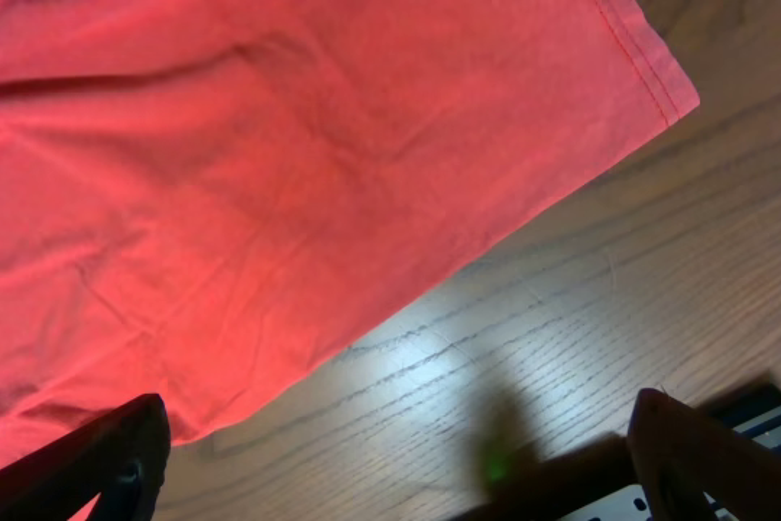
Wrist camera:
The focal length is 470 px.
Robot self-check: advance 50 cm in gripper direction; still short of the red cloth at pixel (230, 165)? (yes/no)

No

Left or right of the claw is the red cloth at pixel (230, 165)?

left

